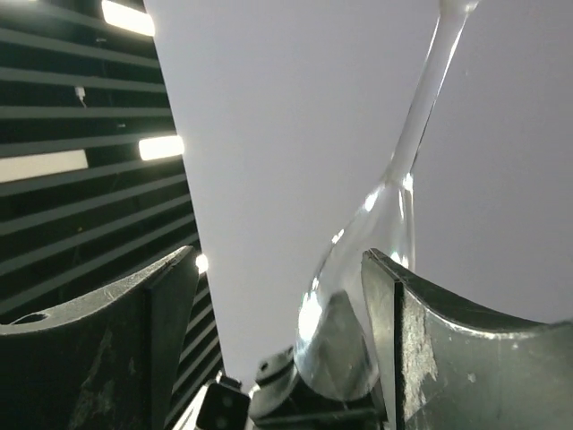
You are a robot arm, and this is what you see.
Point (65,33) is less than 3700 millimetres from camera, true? Yes
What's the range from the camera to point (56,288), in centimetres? ~173.1 centimetres
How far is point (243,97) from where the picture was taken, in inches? ~21.6 inches
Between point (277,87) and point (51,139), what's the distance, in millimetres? ~1674 millimetres
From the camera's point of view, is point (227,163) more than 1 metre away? No
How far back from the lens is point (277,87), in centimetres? ~52.3 centimetres
